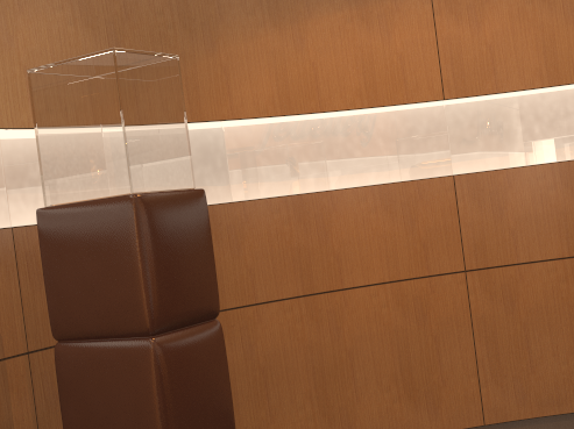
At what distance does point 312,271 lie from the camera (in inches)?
209

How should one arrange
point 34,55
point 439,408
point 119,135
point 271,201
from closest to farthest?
point 119,135 < point 34,55 < point 271,201 < point 439,408

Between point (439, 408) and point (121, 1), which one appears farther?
point (439, 408)

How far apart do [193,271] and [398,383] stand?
2151mm

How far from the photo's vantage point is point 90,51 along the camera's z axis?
4.56 m

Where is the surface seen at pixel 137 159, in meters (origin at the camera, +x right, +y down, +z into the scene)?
(-0.51, -0.19, 3.52)

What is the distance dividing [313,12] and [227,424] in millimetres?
2460

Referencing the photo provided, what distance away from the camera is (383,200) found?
5504mm

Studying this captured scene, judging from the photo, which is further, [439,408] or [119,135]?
[439,408]

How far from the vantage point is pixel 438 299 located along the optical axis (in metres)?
5.59

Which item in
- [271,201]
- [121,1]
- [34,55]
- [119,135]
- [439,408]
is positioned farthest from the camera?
[439,408]

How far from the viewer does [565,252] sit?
5732 mm

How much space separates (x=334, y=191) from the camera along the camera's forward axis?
212 inches

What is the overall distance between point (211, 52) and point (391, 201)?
4.12ft

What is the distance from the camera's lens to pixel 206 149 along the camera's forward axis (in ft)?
16.4

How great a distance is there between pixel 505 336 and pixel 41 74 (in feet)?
10.2

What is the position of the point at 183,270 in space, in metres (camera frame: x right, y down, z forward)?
(-0.36, 0.20, 3.61)

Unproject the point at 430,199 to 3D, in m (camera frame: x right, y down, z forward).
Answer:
(0.75, -0.08, 5.59)

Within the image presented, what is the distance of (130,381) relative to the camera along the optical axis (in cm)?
347

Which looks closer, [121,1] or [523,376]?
[121,1]

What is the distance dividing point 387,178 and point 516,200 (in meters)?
0.73

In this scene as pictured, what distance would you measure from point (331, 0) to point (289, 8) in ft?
0.82

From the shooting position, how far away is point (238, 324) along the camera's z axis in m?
5.03
